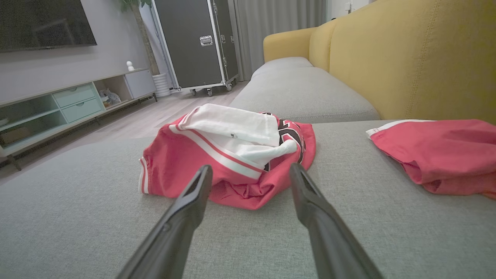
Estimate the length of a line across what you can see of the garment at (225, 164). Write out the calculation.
True size ≈ 12.2 cm
Edge pixels: (220, 203), (234, 108)
Apparent size = √((234 - 220)² + (203 - 108)²) = 96 px
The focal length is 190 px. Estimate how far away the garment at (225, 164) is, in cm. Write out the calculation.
Depth = focal length × true size / apparent size = 190 × 12.2 / 96 = 24.1 cm
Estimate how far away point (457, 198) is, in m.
0.204
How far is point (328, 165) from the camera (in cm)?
28.7
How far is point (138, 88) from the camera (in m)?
2.623
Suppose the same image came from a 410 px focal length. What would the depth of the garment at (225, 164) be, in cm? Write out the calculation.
Depth = focal length × true size / apparent size = 410 × 12.2 / 96 = 52.1 cm
